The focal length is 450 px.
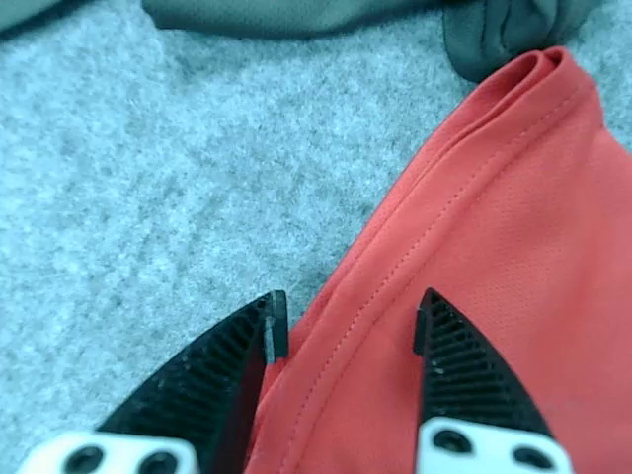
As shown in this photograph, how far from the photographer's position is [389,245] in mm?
136

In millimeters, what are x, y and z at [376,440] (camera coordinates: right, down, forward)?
(23, 66, 141)

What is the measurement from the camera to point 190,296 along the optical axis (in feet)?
0.501

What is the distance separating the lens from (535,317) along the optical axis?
0.137 m

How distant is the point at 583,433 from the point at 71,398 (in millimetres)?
166

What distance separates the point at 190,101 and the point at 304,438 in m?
0.111

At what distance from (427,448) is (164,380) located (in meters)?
0.053

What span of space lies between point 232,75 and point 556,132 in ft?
0.328

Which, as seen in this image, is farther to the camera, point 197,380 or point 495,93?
point 495,93

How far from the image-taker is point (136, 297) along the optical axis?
0.151 meters

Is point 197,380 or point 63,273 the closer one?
point 197,380

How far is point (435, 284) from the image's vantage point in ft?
0.444

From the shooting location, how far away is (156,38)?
142 millimetres

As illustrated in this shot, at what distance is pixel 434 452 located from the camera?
0.240 feet

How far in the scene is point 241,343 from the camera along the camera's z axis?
110 mm

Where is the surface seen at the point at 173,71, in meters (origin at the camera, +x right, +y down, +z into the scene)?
(-0.041, -0.051, 0.143)

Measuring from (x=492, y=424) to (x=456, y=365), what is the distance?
0.018 metres

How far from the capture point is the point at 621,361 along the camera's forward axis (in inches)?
5.45

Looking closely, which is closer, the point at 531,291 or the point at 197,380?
the point at 197,380

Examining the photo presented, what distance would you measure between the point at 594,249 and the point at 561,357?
0.035m

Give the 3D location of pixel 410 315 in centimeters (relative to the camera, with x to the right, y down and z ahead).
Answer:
(3.3, 2.6, 13.7)
